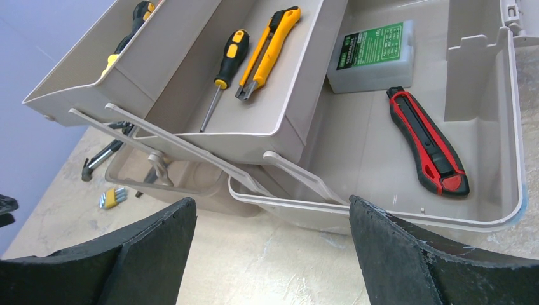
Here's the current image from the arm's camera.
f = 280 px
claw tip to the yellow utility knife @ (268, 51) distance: 20.1 cm
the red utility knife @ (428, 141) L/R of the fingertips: right
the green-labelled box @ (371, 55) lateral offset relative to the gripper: 12.8 cm right
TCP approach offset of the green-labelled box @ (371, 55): 25.6 cm
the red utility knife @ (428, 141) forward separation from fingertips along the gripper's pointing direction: 12.5 cm
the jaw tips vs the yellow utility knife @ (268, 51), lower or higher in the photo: lower
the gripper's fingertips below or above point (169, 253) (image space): above
